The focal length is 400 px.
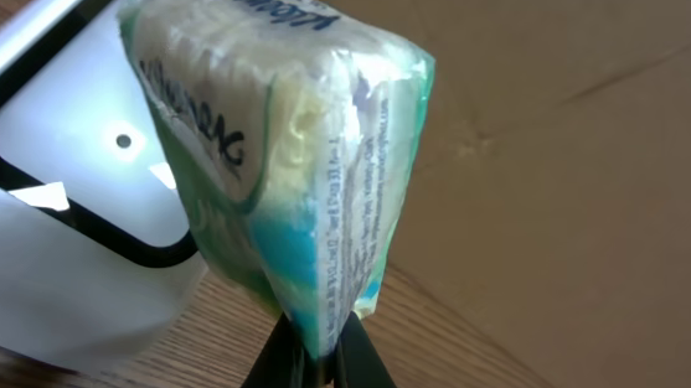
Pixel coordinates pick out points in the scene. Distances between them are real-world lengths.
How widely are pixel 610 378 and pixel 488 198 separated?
0.343m

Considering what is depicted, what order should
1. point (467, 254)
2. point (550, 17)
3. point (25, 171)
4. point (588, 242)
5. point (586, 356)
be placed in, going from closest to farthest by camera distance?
1. point (25, 171)
2. point (550, 17)
3. point (588, 242)
4. point (467, 254)
5. point (586, 356)

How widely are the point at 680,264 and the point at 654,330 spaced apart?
0.110m

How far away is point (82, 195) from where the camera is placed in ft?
0.364

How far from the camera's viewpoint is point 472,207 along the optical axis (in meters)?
0.271

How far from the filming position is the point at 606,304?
0.342 m

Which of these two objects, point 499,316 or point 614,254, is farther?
point 499,316

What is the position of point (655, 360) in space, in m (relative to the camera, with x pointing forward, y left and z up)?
(0.409, -0.301, -0.162)

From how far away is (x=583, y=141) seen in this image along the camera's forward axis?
0.218 m

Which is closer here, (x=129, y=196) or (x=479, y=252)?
(x=129, y=196)

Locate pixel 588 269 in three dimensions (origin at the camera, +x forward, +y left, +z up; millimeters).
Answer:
(306, -179, -56)

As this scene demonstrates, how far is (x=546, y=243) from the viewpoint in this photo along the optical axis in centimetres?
28.9

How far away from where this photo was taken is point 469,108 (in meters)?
0.211

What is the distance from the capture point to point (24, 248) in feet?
0.343

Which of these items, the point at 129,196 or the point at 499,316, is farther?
the point at 499,316

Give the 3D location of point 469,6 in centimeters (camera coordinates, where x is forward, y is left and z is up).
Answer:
(17.1, -5.3, 8.0)

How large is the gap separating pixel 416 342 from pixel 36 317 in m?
0.254

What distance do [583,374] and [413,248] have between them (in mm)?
299

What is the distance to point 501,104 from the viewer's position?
0.207 metres

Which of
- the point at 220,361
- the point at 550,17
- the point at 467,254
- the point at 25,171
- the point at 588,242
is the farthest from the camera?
the point at 467,254

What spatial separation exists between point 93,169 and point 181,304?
5.0 centimetres

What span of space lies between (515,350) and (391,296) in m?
0.202

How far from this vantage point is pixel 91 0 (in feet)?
0.379
